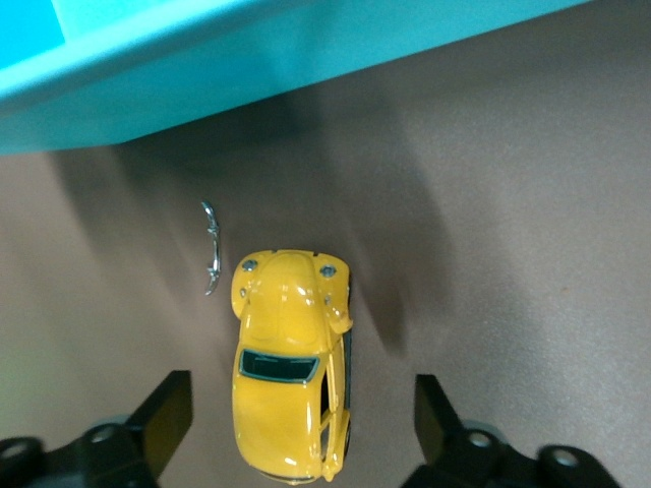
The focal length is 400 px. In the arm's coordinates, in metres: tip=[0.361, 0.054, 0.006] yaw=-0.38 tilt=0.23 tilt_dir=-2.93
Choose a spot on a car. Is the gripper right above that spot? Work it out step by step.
Car: pixel (289, 370)
Going straight down, the gripper lands at: (303, 397)
Gap right in the picture ≈ -0.001 m
Gap up in the picture ≈ 0.020 m
Picture right, in the arm's axes = (cos(yaw), sin(yaw)) = (cos(-0.38), sin(-0.38)) = (0.929, -0.371)
Picture up, in the arm's axes = (-sin(yaw), cos(yaw)) = (0.371, 0.929)
Move = gap right × picture right + gap up × picture up = -0.001 × (0.929, -0.371) + 0.020 × (0.371, 0.929) = (0.006, 0.019) m
New position = tip + move = (0.361, 0.054) + (0.006, 0.019) = (0.367, 0.073) m
Length of the move = √(0.006² + 0.019²) = 0.01992 m
Lined up (within 0.02 m)? 0.01992 < 0.02, so yes
